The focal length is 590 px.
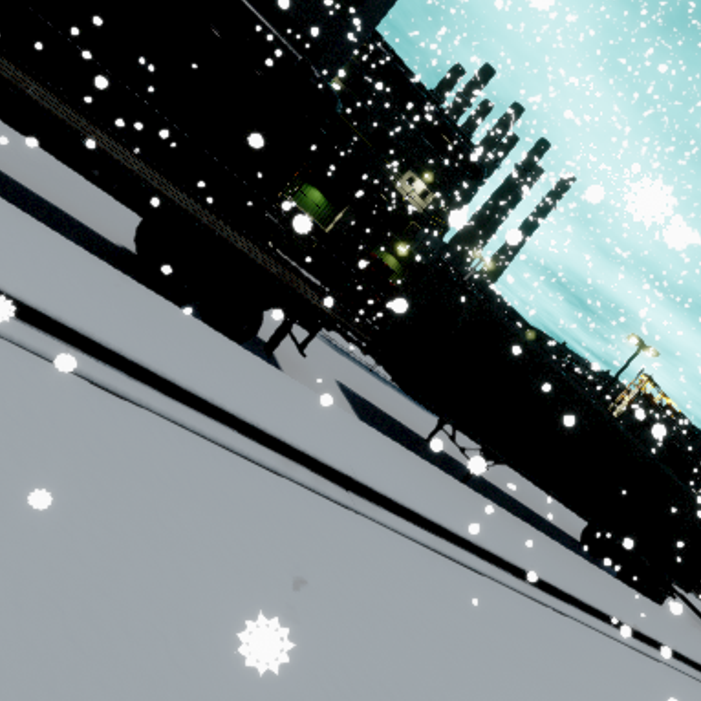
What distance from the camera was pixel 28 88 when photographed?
9.34 meters

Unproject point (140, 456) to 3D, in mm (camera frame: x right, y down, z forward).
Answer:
(-1834, 942, 5520)

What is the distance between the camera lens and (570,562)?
13.8 m

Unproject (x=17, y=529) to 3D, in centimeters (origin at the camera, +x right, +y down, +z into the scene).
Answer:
(-199, 109, 387)

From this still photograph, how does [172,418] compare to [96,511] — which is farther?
[172,418]

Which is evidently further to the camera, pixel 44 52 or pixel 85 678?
pixel 44 52

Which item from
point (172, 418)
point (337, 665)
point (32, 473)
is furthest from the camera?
point (172, 418)

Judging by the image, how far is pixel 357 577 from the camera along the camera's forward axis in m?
6.34

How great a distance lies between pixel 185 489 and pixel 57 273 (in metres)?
3.26

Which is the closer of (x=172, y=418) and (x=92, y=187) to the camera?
(x=172, y=418)

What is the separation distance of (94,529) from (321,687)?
199cm

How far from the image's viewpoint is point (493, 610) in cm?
828

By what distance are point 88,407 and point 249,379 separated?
3185mm

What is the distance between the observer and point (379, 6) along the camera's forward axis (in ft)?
77.6

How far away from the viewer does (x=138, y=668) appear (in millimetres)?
3558

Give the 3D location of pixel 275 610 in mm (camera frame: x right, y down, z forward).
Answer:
(-570, 2100, 4904)

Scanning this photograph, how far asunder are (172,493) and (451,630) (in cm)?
367

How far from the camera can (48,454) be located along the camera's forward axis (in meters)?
4.70

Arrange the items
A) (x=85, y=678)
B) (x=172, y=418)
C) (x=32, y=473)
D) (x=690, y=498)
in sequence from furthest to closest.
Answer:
(x=690, y=498) → (x=172, y=418) → (x=32, y=473) → (x=85, y=678)

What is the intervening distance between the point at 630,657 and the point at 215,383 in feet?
32.6

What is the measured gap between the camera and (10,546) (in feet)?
12.2

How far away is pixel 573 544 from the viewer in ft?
65.1

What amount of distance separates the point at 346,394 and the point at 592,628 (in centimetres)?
753
